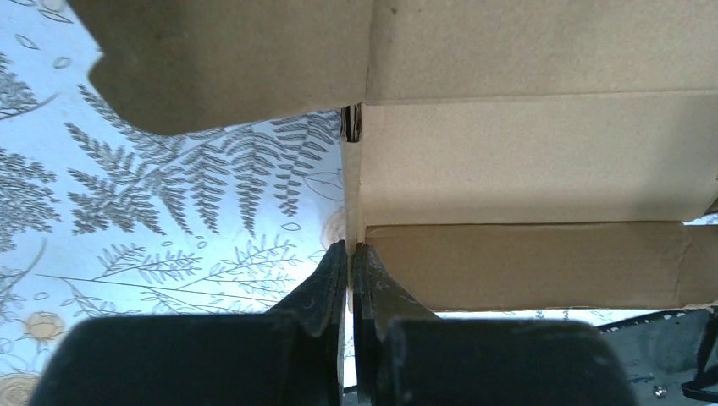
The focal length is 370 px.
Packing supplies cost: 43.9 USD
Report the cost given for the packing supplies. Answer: 43.9 USD
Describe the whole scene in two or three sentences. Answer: A brown cardboard box with open flaps lies on a white surface printed with fern and flower drawings. The dark jaws of a gripper reach in from the bottom and meet at the edge of the cardboard. Part of a dark grey object shows in the lower right corner.
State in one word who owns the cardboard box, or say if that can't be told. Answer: Unknown
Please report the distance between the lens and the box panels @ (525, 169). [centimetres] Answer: 17.1
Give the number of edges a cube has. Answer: 12 edges
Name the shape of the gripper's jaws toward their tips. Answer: Tapered to a narrow point
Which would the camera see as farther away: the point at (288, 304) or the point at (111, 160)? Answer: point at (111, 160)
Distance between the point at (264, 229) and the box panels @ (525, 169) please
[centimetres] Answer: 13.1
